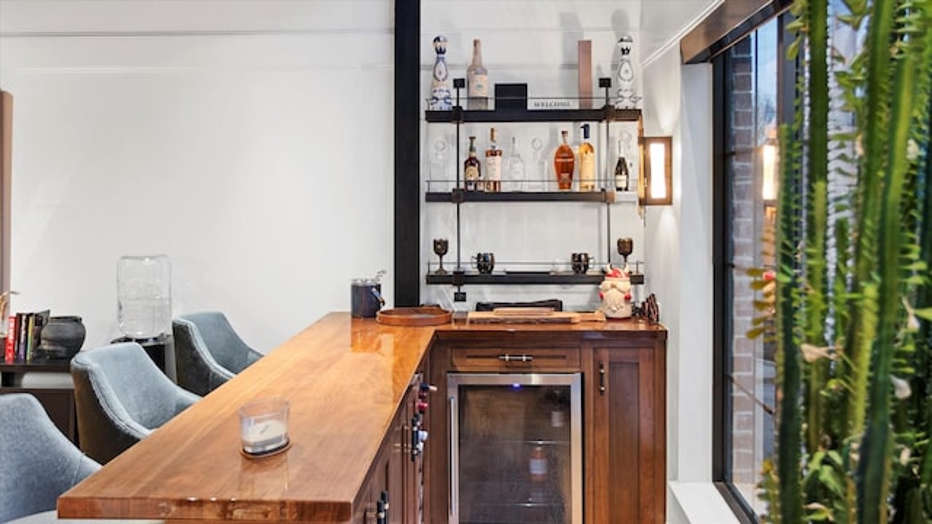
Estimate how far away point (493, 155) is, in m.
4.066
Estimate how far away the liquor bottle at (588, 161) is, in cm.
408.6
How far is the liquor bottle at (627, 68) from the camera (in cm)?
402.3
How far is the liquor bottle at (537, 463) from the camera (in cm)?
366.2
